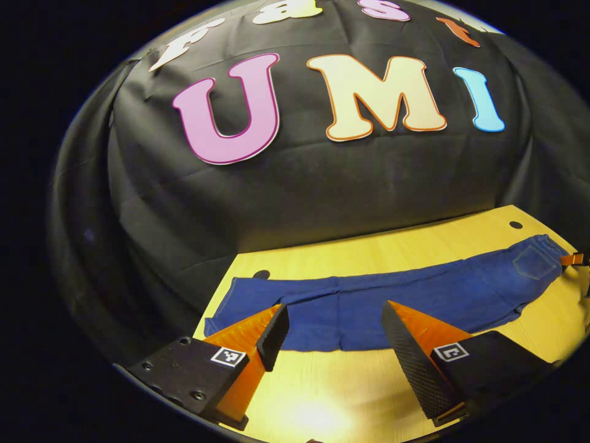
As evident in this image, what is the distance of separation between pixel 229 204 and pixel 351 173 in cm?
36.1

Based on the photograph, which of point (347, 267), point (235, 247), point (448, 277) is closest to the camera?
point (448, 277)

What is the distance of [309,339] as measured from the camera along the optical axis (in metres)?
0.305

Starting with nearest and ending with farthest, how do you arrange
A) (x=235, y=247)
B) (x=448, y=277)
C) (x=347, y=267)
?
1. (x=448, y=277)
2. (x=347, y=267)
3. (x=235, y=247)

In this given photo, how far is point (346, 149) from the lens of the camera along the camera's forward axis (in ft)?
1.412

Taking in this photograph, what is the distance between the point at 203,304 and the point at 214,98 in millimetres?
918

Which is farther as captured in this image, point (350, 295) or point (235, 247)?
point (235, 247)

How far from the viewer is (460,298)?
0.823 feet

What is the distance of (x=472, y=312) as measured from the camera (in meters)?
0.209

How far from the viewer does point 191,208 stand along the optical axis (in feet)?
1.921

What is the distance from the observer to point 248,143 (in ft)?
1.457

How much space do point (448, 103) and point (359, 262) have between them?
0.564 meters

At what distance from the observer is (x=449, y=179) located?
0.431 metres

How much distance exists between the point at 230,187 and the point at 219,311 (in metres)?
0.380

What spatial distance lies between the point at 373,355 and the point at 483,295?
10.19 inches

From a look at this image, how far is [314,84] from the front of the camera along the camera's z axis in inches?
13.67

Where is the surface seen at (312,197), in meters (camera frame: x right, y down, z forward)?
(0.046, -0.072, 0.518)

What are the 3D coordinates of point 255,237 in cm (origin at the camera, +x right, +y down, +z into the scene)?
(-13.1, 5.7, 63.2)

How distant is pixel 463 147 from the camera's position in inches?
14.54

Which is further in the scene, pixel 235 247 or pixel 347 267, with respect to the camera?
pixel 235 247

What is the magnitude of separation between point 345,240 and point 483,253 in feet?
1.375

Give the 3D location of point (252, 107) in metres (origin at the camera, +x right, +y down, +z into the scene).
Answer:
(-0.116, -0.302, 0.390)

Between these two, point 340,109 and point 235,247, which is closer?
point 340,109
